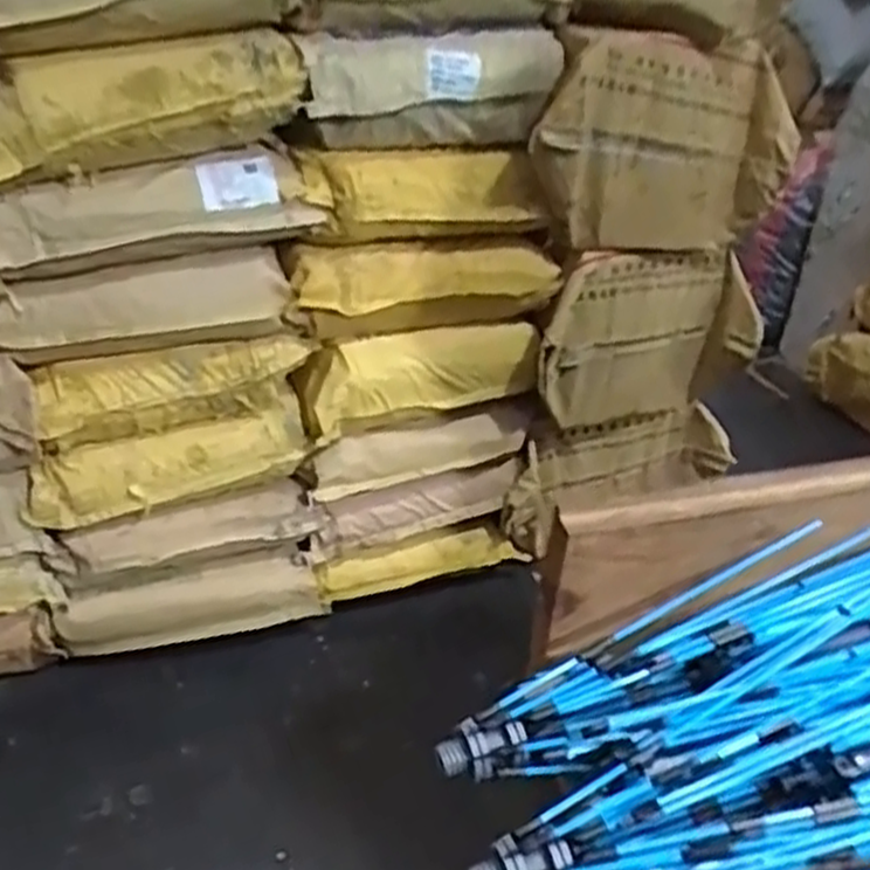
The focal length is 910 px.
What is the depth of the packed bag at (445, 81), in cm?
124.4
